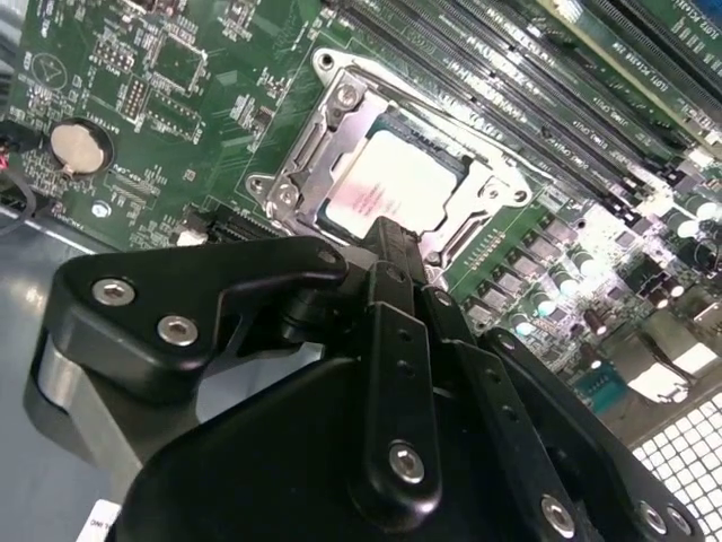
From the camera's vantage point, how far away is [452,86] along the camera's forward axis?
165mm

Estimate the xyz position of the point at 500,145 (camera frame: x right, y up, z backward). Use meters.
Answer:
(0.056, 0.049, -0.177)

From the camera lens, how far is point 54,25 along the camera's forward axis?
15.9 centimetres

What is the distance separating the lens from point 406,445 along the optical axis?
0.07 metres

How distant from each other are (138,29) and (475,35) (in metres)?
0.12

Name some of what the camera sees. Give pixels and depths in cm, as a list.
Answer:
- cpu (388, 185): 17.9 cm
- coin battery (82, 146): 17.4 cm

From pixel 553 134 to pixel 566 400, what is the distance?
11.1 cm

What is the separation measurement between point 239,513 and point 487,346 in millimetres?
80

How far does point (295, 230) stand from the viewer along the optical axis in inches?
7.78

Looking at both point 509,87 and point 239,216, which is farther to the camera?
point 239,216

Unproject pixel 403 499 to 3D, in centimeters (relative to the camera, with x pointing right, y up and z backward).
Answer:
(0.6, -3.0, -5.8)

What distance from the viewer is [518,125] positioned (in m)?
0.17

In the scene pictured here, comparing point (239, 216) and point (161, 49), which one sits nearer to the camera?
point (161, 49)

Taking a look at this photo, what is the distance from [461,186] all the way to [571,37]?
0.06m

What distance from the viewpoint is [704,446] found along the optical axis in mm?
191

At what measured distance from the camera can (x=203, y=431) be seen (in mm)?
63

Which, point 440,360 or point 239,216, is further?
point 239,216

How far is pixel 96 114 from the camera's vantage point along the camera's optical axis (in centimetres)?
17.4
